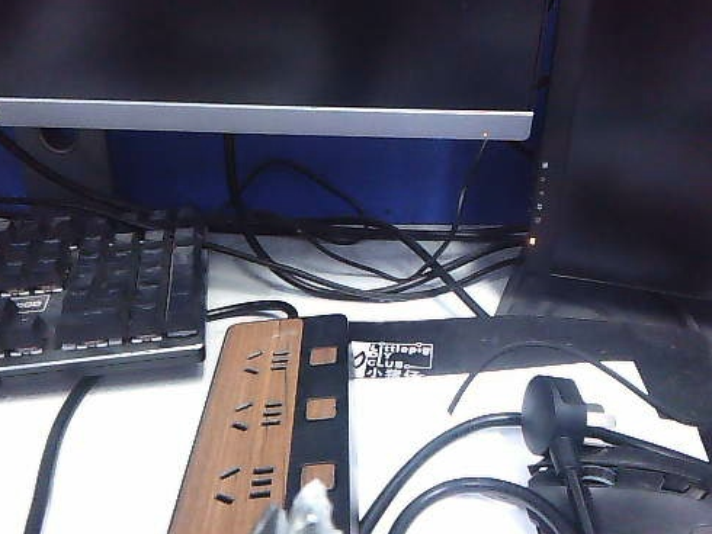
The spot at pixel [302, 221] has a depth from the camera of 541 millimetres.
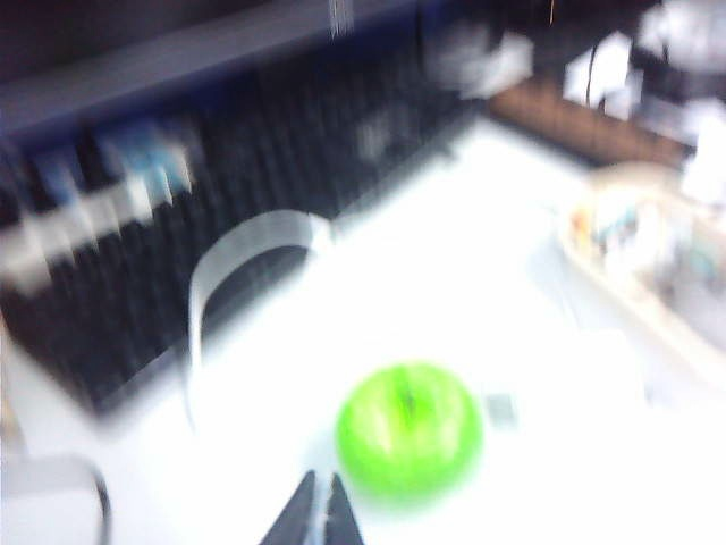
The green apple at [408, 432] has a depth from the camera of 240 millimetres.
